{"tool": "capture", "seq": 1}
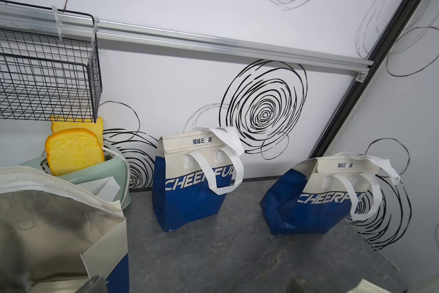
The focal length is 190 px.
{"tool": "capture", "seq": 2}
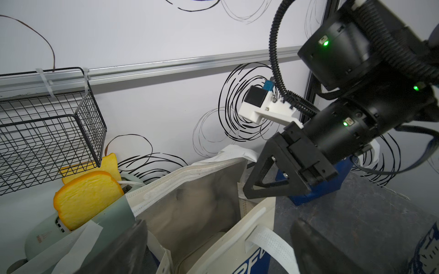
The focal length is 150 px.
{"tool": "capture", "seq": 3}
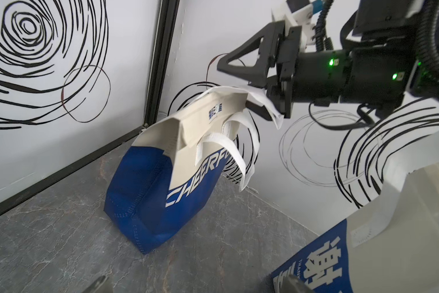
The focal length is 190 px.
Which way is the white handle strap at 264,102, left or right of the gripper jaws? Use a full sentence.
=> To center on the white handle strap at 264,102, the arm must translate right.
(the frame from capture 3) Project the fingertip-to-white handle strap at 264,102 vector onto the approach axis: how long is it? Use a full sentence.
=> The approach-axis offset between the TCP and the white handle strap at 264,102 is 21.4 cm.
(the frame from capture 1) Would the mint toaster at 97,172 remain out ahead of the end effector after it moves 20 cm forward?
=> yes
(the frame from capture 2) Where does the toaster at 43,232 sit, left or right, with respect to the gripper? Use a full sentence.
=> To grasp the toaster at 43,232, the jaws have to slide left.
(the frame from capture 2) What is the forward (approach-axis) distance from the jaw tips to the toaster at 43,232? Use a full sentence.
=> The forward offset of the toaster at 43,232 from the gripper's fingertips along the gripper's axis is 12.7 cm.
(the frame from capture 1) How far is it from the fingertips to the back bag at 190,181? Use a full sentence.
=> Distance from the claw tips to the back bag at 190,181 is estimated at 36.5 cm.
